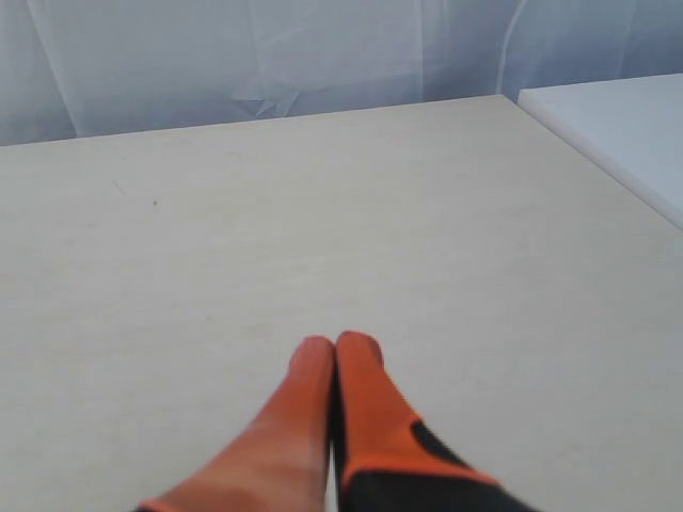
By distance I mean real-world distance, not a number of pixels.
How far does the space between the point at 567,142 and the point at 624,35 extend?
10.04 inches

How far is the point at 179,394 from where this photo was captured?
32.0 centimetres

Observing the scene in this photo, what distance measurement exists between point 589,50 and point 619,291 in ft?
1.57

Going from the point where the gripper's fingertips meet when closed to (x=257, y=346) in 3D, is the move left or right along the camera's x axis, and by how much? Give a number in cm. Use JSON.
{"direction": "left", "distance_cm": 5.4}

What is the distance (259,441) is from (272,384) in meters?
0.26

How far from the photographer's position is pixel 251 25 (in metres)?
0.64

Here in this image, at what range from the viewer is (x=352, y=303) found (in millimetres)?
378

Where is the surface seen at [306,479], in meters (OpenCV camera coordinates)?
(-0.004, 0.030, 0.065)

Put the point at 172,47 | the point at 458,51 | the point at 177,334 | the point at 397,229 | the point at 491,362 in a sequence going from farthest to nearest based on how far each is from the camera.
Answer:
the point at 458,51, the point at 172,47, the point at 397,229, the point at 177,334, the point at 491,362

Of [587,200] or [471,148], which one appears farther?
[471,148]

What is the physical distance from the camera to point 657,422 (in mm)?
292

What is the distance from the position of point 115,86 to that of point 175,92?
0.231 feet

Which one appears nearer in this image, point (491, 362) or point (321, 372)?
point (321, 372)

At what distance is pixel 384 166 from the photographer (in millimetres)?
543

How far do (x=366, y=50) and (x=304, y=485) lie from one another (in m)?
0.67

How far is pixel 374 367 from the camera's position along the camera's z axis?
99mm

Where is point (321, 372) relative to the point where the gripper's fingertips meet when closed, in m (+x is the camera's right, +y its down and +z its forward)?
(-0.003, -0.006, -0.024)

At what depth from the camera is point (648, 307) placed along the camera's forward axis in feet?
1.19

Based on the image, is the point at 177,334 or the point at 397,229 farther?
the point at 397,229

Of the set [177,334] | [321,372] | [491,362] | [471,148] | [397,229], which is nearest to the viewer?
[321,372]

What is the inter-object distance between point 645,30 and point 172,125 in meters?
0.65

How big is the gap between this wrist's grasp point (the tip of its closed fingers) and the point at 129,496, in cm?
21.0

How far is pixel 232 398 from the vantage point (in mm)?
315

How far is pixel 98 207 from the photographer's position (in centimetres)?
50.0

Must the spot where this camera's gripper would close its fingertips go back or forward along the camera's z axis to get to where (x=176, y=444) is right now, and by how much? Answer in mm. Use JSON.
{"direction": "forward", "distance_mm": 172}

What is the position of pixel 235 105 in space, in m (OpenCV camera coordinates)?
(-0.137, -0.168, 0.692)

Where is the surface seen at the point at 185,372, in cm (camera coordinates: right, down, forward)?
(-9.7, 8.8, 33.3)
